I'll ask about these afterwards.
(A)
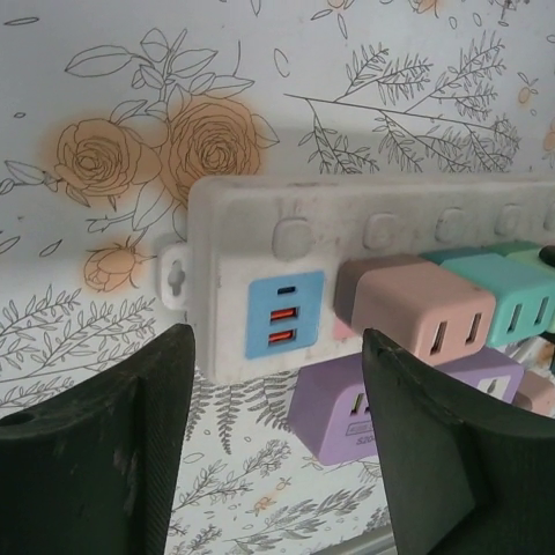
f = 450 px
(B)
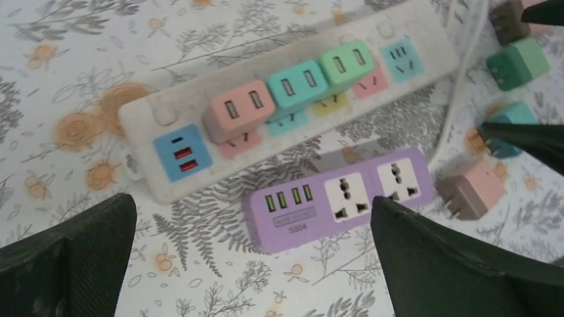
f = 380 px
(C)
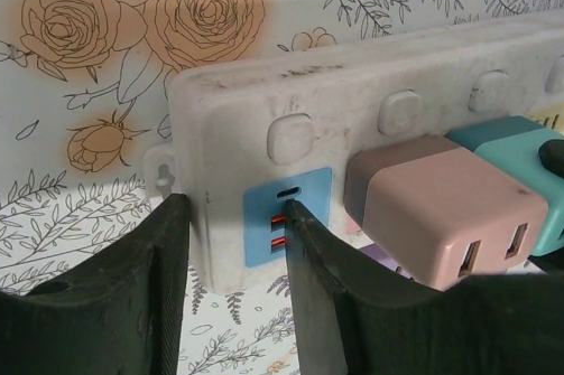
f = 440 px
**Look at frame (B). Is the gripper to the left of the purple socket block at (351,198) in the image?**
yes

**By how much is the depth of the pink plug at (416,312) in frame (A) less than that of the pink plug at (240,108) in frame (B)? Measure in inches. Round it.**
4 inches

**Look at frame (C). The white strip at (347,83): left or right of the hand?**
right

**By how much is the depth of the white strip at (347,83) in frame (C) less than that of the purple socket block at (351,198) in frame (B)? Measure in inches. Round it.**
7 inches

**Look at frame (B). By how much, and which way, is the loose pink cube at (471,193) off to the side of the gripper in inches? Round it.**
8 inches to the right

